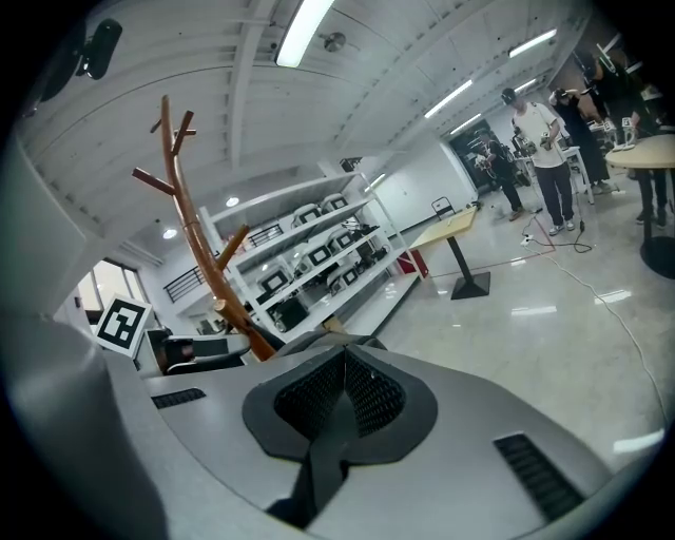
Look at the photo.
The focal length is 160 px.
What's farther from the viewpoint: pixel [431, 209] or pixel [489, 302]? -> pixel [431, 209]
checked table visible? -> no
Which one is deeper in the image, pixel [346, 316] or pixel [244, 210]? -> pixel [346, 316]
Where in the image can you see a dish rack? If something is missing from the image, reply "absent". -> absent
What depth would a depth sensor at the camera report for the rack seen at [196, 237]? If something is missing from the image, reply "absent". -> 0.20 m
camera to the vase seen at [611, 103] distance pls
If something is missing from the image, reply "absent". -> absent
